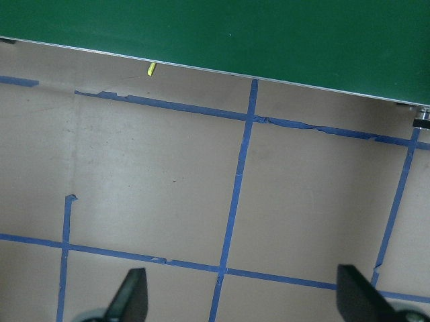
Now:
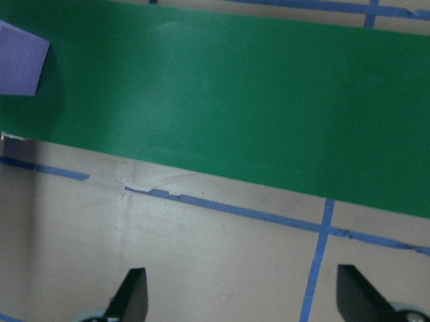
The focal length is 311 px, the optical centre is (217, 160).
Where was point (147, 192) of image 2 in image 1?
[96, 95]
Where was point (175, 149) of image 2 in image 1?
[122, 38]
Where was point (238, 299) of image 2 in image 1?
[182, 183]
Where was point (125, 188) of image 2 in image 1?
[75, 92]
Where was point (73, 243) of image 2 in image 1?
[26, 148]
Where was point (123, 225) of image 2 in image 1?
[75, 127]
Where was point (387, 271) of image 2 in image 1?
[297, 148]
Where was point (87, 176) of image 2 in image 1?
[36, 82]
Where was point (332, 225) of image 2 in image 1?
[255, 113]
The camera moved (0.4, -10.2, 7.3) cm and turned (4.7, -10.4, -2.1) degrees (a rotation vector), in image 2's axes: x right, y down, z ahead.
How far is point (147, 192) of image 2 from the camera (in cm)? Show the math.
In image 1: (96, 95)
Lens distortion: small
With the camera's turn undone = (96, 95) rotated by (-4.7, 10.4, 2.1) degrees = (160, 121)
Parallax in y = 121 − 192 = -71 px
Pixels from centre = 121 − 160 = -39 px
Depth = (focal length × move down − pixels from centre × move ahead) ÷ parallax = (311 × (-10.2) − (-39) × 7.3) ÷ (-71) = (-3172.2 − (-284.7)) ÷ (-71) = -2887.5 ÷ (-71) = 40.7 cm
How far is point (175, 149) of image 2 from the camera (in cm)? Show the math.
In image 1: (122, 38)
Lens distortion: small
With the camera's turn undone = (122, 38) rotated by (-4.7, 10.4, 2.1) degrees = (187, 68)
Parallax in y = 68 − 149 = -81 px
Pixels from centre = 68 − 160 = -92 px
Depth = (focal length × move down − pixels from centre × move ahead) ÷ parallax = (311 × (-10.2) − (-92) × 7.3) ÷ (-81) = (-3172.2 − (-671.6)) ÷ (-81) = -2500.6 ÷ (-81) = 30.9 cm
